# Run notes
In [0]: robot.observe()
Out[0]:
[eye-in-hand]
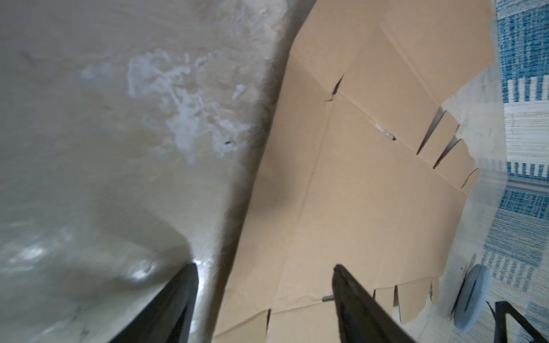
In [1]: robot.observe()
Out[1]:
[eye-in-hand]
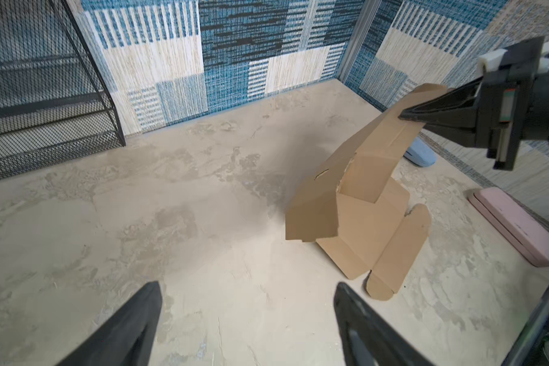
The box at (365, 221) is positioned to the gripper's right.
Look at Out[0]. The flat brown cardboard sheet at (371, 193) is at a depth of 7.0 inches.
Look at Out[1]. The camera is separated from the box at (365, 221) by 16.0 inches.
